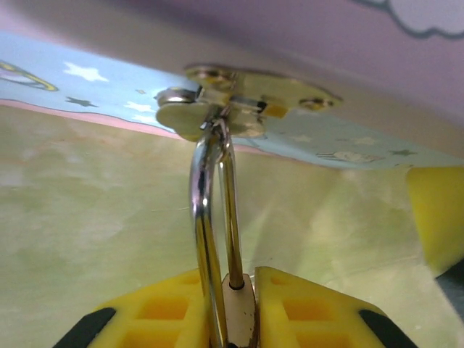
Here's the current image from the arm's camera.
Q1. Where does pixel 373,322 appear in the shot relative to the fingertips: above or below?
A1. below

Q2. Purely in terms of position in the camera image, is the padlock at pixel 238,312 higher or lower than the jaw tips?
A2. lower

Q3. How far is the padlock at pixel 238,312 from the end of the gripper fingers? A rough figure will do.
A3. 0.02 metres

